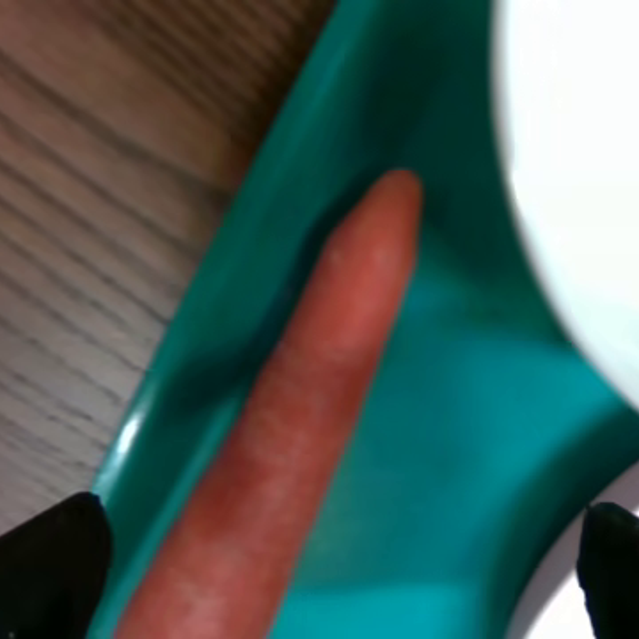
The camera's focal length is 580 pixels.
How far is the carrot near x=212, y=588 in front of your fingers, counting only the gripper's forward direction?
0.7 centimeters
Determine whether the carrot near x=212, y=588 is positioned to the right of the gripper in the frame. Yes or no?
No
